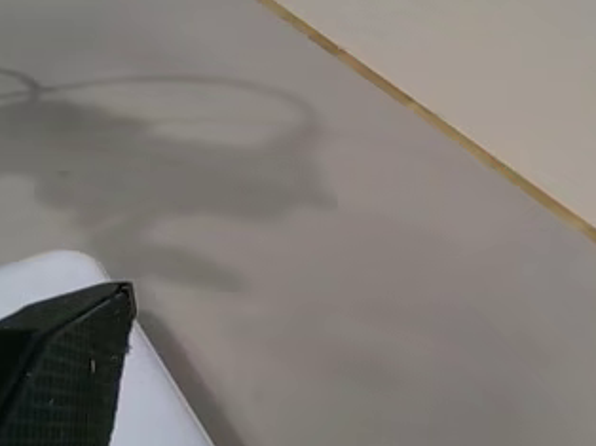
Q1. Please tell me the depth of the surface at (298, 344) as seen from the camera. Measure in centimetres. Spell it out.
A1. Twenty-seven centimetres

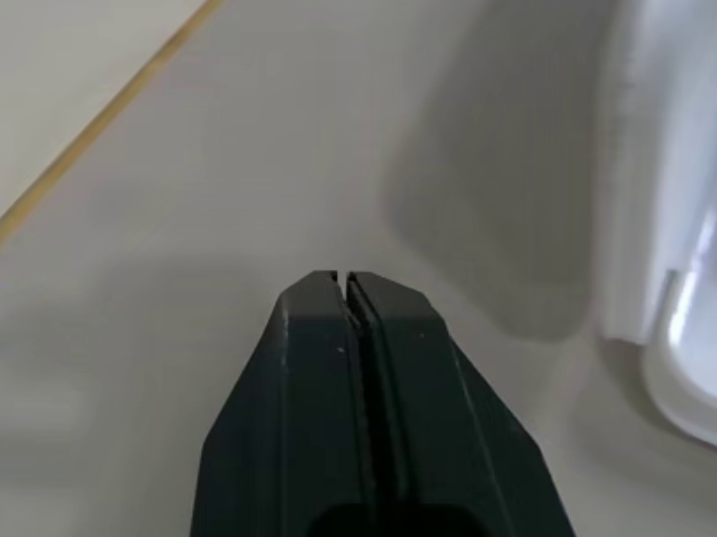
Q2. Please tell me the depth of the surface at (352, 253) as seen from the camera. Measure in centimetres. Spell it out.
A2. Nineteen centimetres

